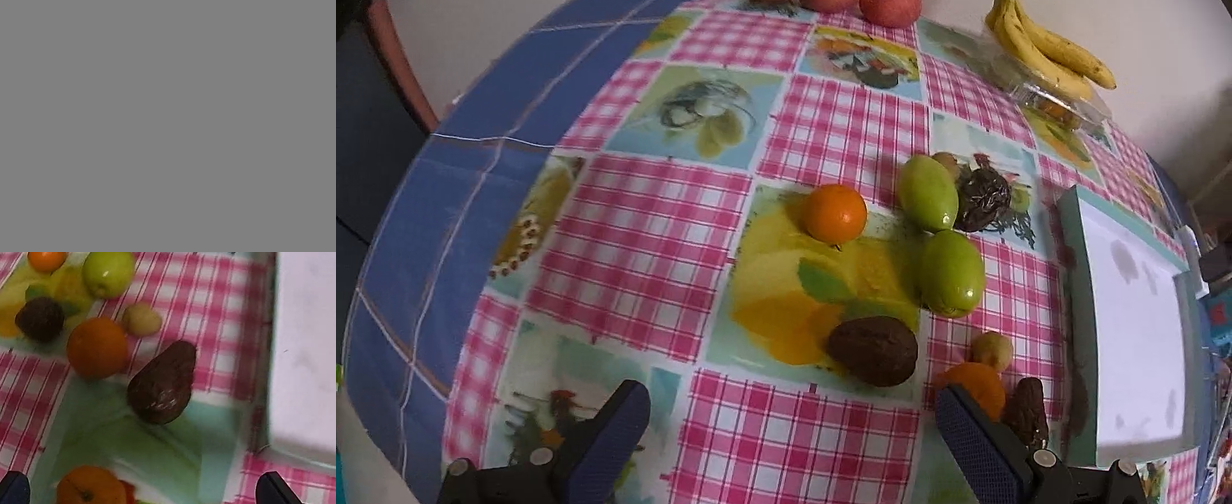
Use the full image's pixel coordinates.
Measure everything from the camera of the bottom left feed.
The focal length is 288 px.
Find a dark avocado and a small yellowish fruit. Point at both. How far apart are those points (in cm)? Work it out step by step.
Dark avocado: pixel (164, 382), depth ≈ 14.1 cm
Small yellowish fruit: pixel (141, 320), depth ≈ 17.0 cm
Gap across the image ≈ 4.0 cm
Depth gap = 17.0 − 14.1 = 2.9 cm
Total distance = √(gap across the image² + depth gap²) = √(4.0² + 2.9²) = 4.9 cm
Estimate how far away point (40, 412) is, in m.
0.177
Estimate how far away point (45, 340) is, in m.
0.189
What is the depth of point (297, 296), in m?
0.176
